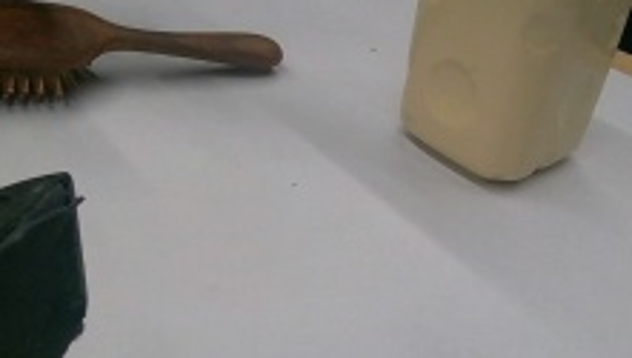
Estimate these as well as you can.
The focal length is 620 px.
Q: distance between the spot at (273, 276) and the spot at (564, 219)?
a) 15 inches b) 9 inches c) 6 inches
Answer: c) 6 inches
Camera-wise, the spot at (21, 256) or the spot at (107, 187), which is closer?
a) the spot at (107, 187) b) the spot at (21, 256)
Answer: b) the spot at (21, 256)
What's the range from the camera to the spot at (204, 347)?
a) 6 inches b) 12 inches c) 9 inches d) 18 inches
Answer: c) 9 inches
What's the z-distance of the spot at (253, 144) from the camera?
a) 6 inches b) 3 inches c) 27 inches d) 13 inches
Answer: d) 13 inches
Measure the spot at (390, 325) to the spot at (204, 347), straight line.
a) 12 inches b) 6 inches c) 3 inches d) 1 inch
Answer: c) 3 inches
Which is nearer in depth, the spot at (273, 276) or the spot at (564, 219)?
a) the spot at (564, 219) b) the spot at (273, 276)
Answer: b) the spot at (273, 276)
